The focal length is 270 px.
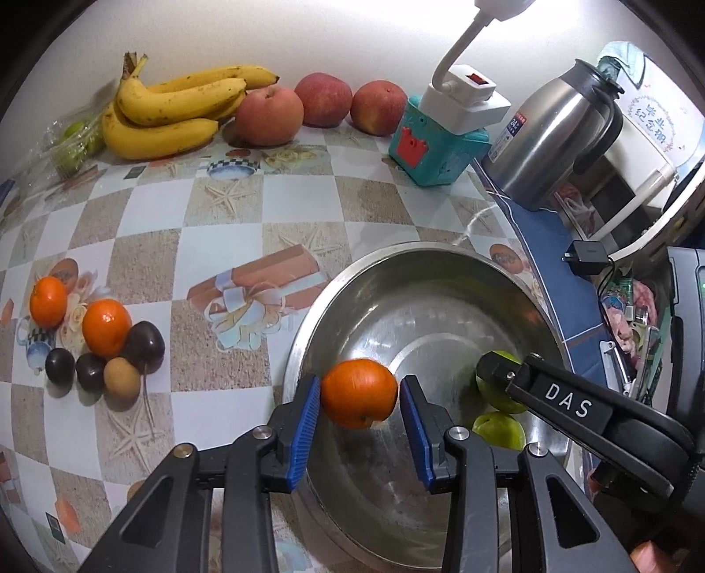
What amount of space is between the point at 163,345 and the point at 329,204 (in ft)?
0.556

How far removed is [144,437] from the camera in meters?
0.113

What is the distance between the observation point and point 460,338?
0.203 m

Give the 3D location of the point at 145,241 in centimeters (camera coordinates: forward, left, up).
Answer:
(15.9, 16.6, 5.3)

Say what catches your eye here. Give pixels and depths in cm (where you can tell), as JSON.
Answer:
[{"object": "white gooseneck lamp", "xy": [466, 83]}, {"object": "plain white wall", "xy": [352, 39]}, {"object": "teal box", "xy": [435, 149], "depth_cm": 22.5}]

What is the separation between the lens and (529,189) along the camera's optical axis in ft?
1.039

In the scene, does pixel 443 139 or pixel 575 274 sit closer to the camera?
pixel 443 139

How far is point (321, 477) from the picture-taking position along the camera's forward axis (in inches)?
4.66

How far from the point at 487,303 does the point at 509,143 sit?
0.274m

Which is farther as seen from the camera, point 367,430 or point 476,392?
point 476,392

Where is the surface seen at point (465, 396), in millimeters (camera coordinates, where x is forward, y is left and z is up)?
(184, -81, -64)

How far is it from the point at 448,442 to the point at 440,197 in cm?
26.7

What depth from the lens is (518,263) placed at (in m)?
0.265

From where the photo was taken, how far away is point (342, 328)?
0.538 feet

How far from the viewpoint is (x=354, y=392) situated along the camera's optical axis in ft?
0.372

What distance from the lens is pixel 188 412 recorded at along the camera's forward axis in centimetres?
13.0

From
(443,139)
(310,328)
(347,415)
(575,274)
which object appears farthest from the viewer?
(575,274)

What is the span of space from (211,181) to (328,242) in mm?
125
